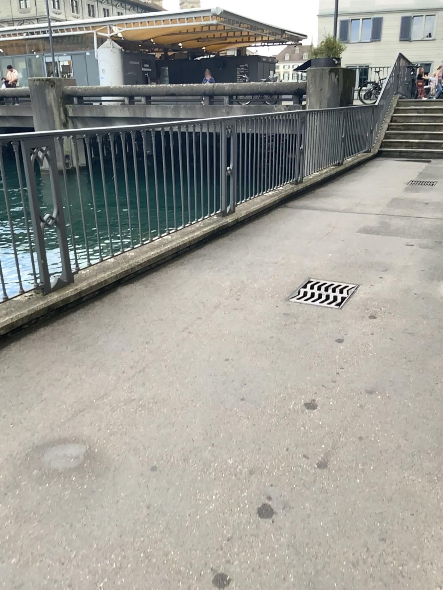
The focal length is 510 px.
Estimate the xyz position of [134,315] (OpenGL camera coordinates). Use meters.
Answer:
(-0.57, -0.14, -3.34)

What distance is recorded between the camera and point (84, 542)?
1616mm

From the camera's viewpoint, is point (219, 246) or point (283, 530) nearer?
point (283, 530)

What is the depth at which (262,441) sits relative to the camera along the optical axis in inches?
82.2

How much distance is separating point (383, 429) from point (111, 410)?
120cm

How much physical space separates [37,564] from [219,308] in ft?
6.89

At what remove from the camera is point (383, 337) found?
9.86ft

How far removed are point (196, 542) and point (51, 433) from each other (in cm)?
85

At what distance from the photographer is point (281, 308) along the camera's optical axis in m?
3.45

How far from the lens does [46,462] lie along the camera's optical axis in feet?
6.48

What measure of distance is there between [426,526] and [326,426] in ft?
1.93

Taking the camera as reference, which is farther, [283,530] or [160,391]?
[160,391]

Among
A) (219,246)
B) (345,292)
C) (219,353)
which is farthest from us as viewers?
(219,246)

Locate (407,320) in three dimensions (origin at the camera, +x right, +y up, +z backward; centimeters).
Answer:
(118, -16, -322)

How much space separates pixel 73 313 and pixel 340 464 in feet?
6.93

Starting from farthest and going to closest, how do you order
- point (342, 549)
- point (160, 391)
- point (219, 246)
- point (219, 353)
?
1. point (219, 246)
2. point (219, 353)
3. point (160, 391)
4. point (342, 549)

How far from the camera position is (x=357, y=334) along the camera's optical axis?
3048 millimetres

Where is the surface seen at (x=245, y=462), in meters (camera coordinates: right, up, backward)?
(0.10, -0.65, -1.97)

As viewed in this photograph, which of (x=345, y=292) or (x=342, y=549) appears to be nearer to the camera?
(x=342, y=549)

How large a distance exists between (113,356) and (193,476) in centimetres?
109

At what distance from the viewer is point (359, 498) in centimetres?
178

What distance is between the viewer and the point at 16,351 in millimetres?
2874

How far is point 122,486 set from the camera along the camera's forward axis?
185 cm
